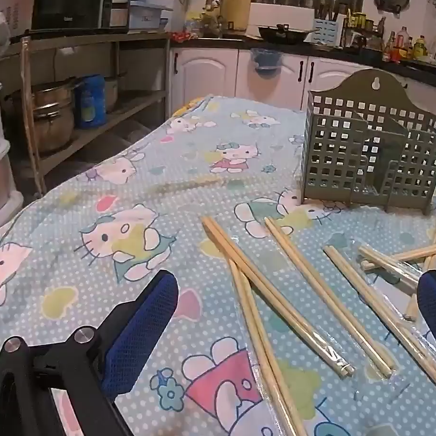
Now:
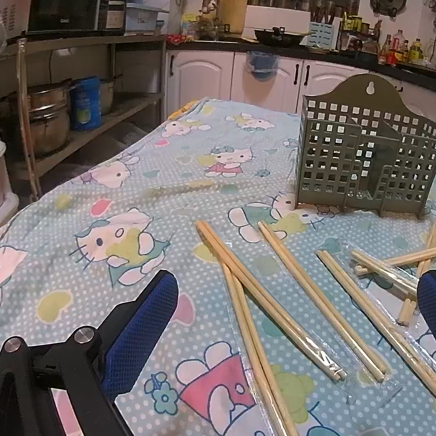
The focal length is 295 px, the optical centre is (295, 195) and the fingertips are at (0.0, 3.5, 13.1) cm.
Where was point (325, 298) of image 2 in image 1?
[333, 293]
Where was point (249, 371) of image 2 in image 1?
[256, 366]
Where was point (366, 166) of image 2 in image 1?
[372, 161]
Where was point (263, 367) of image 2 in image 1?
[270, 363]
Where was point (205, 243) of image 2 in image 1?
[211, 238]
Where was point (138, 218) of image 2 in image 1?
[143, 214]
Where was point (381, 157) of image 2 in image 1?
[387, 153]
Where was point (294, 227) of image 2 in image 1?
[300, 222]
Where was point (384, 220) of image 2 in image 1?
[390, 216]
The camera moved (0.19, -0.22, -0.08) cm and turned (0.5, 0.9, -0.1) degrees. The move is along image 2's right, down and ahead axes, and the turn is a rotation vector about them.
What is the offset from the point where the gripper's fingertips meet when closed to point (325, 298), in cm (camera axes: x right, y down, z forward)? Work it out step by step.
In image 1: (333, 293)
Lens distortion: small
Corrected for the turn = (333, 293) rotated by (-0.5, -0.9, 0.1) degrees = (328, 296)
Shift in x = 328 - 325 = 3 px, too small to triangulate
Estimated depth ≈ 21.9 cm
Right of the camera ≈ 2.4 cm
Down from the camera ≈ 8.0 cm
From the fingertips = (right, down, depth) - fingertips = (2.4, 8.0, 21.9) - (0.0, 3.5, 13.1) = (2.4, 4.5, 8.8) cm
If I closed now, would that point be between the fingertips? no
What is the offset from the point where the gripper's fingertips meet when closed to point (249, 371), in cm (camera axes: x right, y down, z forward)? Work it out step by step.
In image 1: (256, 366)
Lens distortion: too large to triangulate
Estimated depth ≈ 15.8 cm
Right of the camera ≈ -2.9 cm
Down from the camera ≈ 10.9 cm
From the fingertips = (right, down, depth) - fingertips = (-2.9, 10.9, 15.8) - (0.0, 3.5, 13.1) = (-2.9, 7.4, 2.7) cm
If I closed now, would that point be between the fingertips? no
